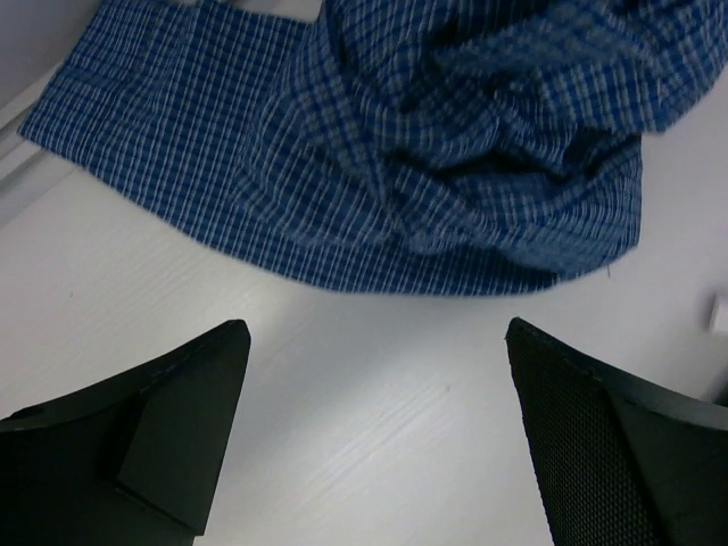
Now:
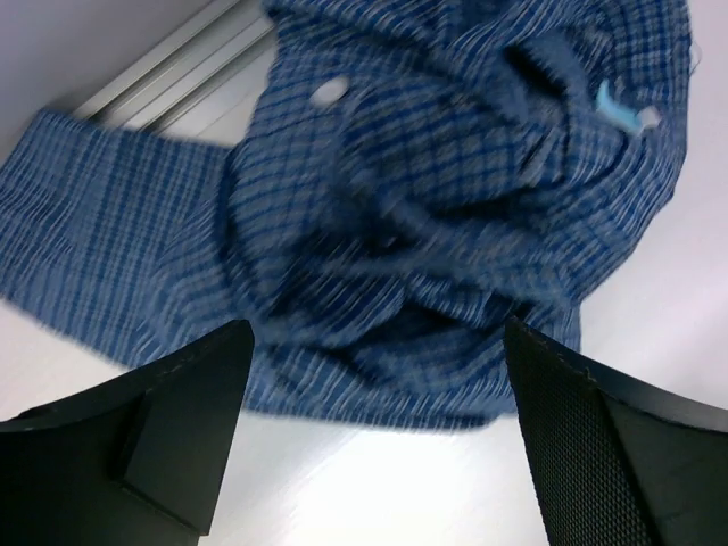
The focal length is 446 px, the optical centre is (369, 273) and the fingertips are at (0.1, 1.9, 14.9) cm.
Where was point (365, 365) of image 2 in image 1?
[465, 191]
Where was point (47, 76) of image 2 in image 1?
out of view
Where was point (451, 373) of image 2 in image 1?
[540, 203]
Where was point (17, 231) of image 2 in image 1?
[97, 104]
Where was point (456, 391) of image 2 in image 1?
[545, 222]
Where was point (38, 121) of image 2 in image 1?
out of view
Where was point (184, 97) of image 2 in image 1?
out of view
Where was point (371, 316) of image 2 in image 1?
[476, 135]
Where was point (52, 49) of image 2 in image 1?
out of view
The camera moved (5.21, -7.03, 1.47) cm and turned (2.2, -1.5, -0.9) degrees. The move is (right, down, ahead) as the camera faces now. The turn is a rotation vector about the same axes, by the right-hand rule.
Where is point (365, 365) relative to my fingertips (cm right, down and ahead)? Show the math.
In image 1: (465, 191)
Lens distortion: small
Without the rotation = (465, 191) rotated by (-2.2, 1.5, 0.9) degrees = (478, 210)
Disparity in y = 210 − 365 = -155 px
Pixels from centre = 210 − 273 = -63 px
Depth = (focal length × move down − pixels from centre × move ahead) / disparity = (446 × (-7.03) − (-63) × 1.47) / (-155) = (-3135.38 − (-92.61)) / (-155) = -3042.77 / (-155) = 19.6 cm
Right of the camera = (x − centre x) × depth / focal length = (365 − 369) × 19.6 / 446 = -0.2 cm
Down from the camera = (y − centre y) × depth / focal length = (365 − 273) × 19.6 / 446 = 4.0 cm
Offset = (right, down, depth) − fingertips = (-0.2, 4.0, 19.6) − (0.1, 1.9, 14.9) = (-0.3, 2.1, 4.7) cm
Between the fingers? no
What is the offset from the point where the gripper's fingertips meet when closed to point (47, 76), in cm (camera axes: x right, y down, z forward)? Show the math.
In image 1: out of view, so can't triangulate
Depth by eye ≈ 23.9 cm
Right of the camera ≈ -17.6 cm
Down from the camera ≈ -10.7 cm
Offset = (right, down, depth) − fingertips = (-17.6, -10.7, 23.9) − (0.1, 1.9, 14.9) = (-17.7, -12.6, 9.0) cm
Between the fingers? no
